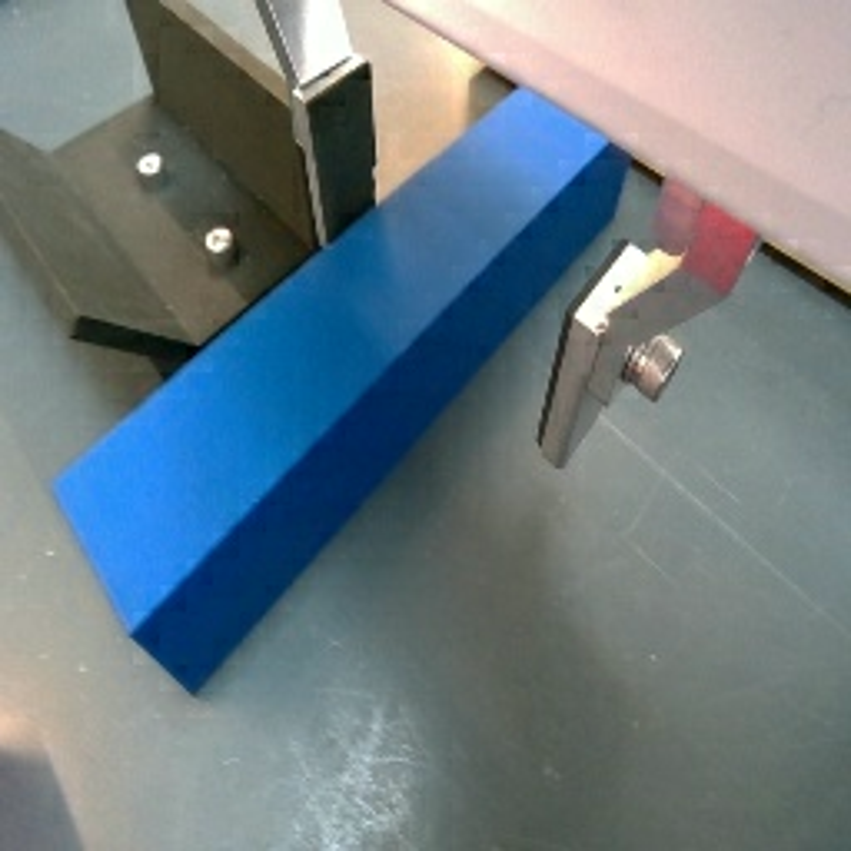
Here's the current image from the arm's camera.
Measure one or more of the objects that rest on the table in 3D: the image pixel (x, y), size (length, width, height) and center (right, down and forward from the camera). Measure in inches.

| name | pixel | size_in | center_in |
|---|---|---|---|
| blue rectangular block | [201, 506] | [7.3, 1.5, 1.4] | [-0.3, -0.9, 6.3] |

